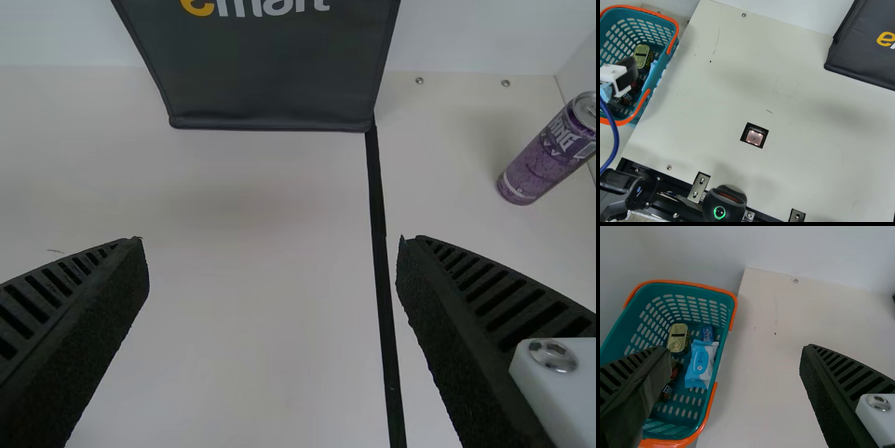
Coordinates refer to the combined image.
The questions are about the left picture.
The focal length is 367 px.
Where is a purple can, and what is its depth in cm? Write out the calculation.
Pixel: (549, 154)
Endpoints: (538, 133), (575, 170)
Size in pixels = √((575 - 538)² + (170 - 133)²) = 52 px
Physical size ≈ 5.8 cm
Distance from the camera = focal length · physical size / size in pixels = 367 · 5.8 / 52 = 40.9 cm
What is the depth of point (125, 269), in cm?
9.9
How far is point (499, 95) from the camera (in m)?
0.581
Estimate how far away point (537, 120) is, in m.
0.561
